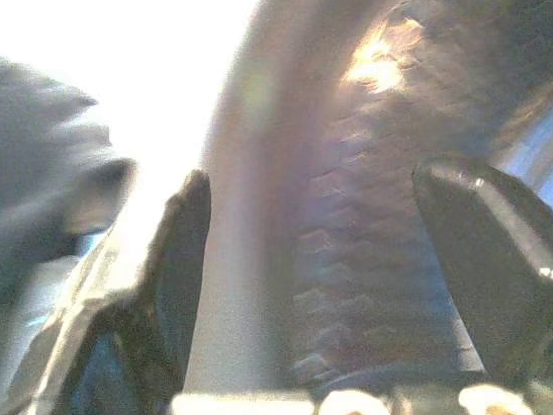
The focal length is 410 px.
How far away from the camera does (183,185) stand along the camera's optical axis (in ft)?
0.255

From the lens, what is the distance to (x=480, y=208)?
2.74 inches

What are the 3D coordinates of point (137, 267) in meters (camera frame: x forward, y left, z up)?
(0.060, 0.020, -0.009)

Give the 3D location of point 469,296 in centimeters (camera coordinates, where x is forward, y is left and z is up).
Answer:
(7.7, -3.7, -1.7)

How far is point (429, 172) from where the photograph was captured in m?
0.089

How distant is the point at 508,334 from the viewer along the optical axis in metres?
0.066

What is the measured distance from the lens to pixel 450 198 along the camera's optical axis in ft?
0.262

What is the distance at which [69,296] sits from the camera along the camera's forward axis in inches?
2.33

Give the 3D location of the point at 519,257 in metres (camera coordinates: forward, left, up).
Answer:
(0.061, -0.037, -0.008)

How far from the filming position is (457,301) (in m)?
0.083

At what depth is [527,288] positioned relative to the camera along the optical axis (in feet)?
0.197

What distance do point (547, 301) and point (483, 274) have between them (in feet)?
0.045

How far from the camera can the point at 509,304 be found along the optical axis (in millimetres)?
64
